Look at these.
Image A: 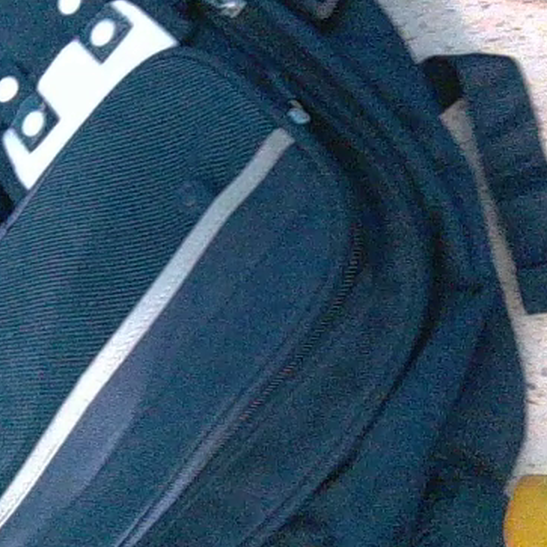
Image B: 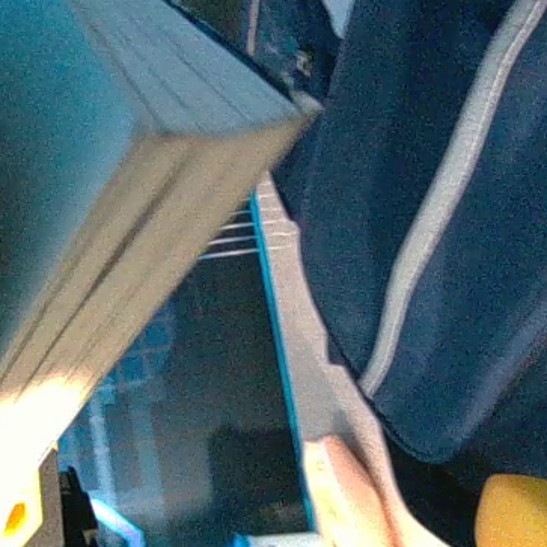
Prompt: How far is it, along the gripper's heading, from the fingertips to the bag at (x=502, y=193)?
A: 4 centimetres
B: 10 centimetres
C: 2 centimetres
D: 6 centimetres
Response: B

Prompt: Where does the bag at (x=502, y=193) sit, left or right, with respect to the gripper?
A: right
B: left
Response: A

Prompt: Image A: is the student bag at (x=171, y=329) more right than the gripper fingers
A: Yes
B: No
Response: B

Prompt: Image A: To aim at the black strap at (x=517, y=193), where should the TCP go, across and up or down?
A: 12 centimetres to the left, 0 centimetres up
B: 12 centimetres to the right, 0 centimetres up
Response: B

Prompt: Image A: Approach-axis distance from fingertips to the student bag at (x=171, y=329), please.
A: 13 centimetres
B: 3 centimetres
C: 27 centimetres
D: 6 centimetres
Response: A

